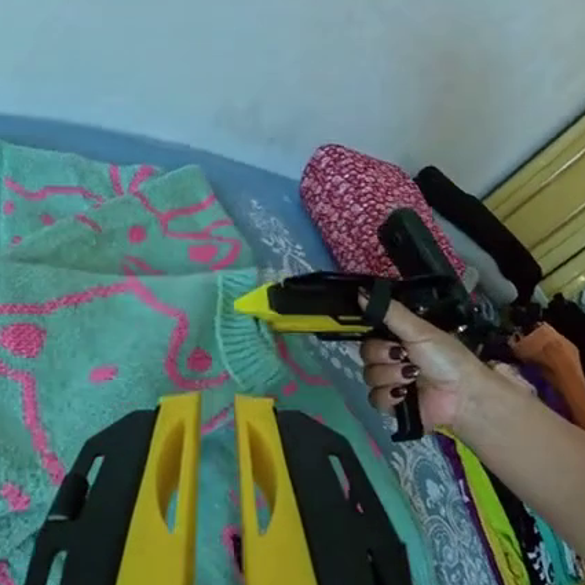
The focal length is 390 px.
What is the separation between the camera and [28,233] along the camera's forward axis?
35.5 cm

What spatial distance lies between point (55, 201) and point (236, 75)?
483 mm

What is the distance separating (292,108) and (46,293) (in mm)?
760

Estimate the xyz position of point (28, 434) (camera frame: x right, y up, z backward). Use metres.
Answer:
(-0.182, -0.089, -0.211)

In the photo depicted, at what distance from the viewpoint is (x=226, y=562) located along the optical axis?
268 millimetres

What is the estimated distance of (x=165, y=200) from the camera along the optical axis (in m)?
0.510

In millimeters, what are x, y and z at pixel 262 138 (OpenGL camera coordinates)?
(-59, 366, -904)

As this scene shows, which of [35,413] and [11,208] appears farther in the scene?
[11,208]

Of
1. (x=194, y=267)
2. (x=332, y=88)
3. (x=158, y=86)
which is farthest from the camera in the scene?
(x=332, y=88)

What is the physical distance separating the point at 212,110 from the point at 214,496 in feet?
2.402

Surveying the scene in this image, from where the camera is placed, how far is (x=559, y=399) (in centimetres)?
61.5

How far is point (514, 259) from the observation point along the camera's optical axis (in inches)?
45.07

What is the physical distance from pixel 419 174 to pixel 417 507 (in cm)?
101.8

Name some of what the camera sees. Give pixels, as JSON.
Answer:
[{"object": "cuff", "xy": [240, 340]}]

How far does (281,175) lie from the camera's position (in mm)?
1015

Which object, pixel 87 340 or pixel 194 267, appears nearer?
pixel 87 340

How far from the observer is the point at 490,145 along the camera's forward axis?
148.1 cm

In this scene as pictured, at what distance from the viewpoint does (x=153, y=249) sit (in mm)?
443
